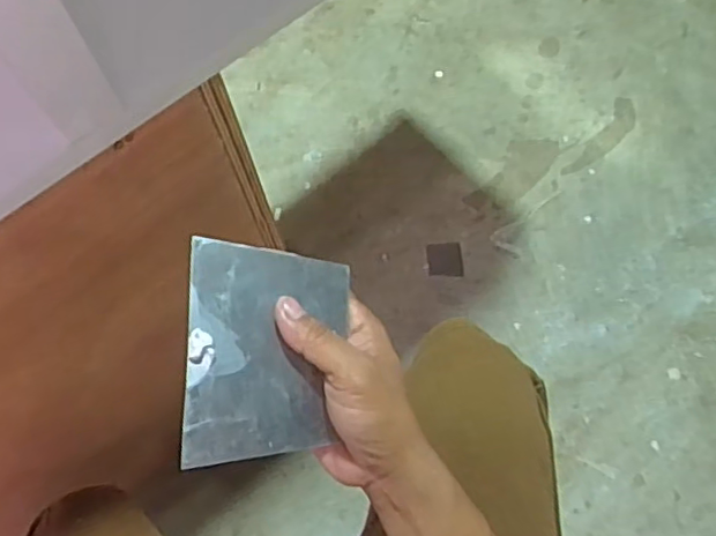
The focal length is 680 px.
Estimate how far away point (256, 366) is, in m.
0.376
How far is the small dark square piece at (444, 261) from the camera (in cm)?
105.0
